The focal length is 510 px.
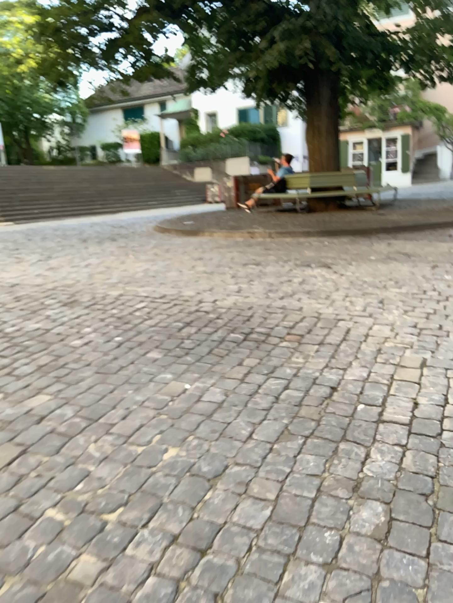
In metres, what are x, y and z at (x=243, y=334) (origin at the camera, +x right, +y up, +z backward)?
(0.12, -0.27, -3.44)

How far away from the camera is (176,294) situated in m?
4.31

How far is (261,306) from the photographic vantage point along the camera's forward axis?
13.0 feet

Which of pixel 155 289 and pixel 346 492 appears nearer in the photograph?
pixel 346 492

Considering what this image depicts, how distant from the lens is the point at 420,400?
249 centimetres

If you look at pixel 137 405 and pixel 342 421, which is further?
pixel 137 405

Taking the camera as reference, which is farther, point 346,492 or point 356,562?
point 346,492

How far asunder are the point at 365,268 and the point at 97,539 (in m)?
3.61

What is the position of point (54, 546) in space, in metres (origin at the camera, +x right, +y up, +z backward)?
(-0.55, -0.81, -1.63)

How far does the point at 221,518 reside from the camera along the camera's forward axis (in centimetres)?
174

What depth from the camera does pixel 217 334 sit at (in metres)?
3.46

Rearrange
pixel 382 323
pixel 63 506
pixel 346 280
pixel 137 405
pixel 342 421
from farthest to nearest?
1. pixel 346 280
2. pixel 382 323
3. pixel 137 405
4. pixel 342 421
5. pixel 63 506

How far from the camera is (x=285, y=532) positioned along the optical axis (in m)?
1.66

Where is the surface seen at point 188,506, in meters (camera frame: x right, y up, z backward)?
(-0.13, -0.75, -1.79)

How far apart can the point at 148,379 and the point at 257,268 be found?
2.32 metres

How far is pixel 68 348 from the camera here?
10.9ft

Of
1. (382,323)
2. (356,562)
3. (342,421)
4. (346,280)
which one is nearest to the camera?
(356,562)

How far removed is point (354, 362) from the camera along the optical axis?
292cm

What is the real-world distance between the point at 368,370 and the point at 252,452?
3.36 feet

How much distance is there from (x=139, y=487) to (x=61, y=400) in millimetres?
897

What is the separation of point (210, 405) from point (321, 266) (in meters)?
2.66

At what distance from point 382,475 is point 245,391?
879mm

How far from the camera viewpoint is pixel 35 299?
4594 millimetres
